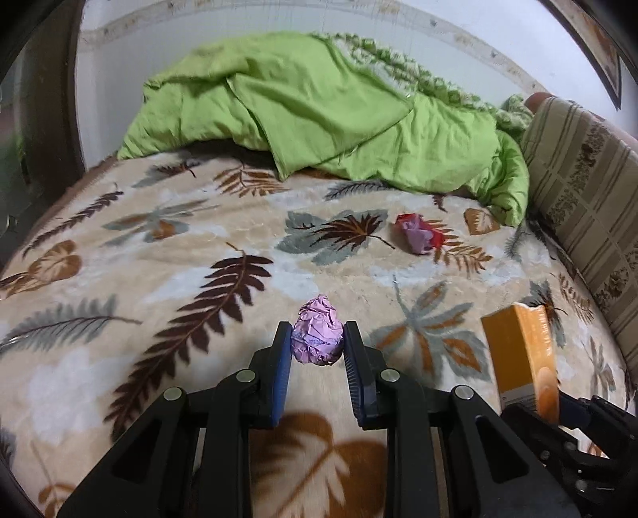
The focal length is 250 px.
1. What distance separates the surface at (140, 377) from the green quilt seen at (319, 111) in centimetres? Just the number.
45.3
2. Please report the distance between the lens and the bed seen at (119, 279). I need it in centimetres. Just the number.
19.9
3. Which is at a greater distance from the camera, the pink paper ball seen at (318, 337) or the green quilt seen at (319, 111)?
green quilt
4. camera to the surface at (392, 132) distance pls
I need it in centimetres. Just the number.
46.7
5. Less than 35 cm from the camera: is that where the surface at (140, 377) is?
yes
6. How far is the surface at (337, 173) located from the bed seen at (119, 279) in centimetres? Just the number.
41.6
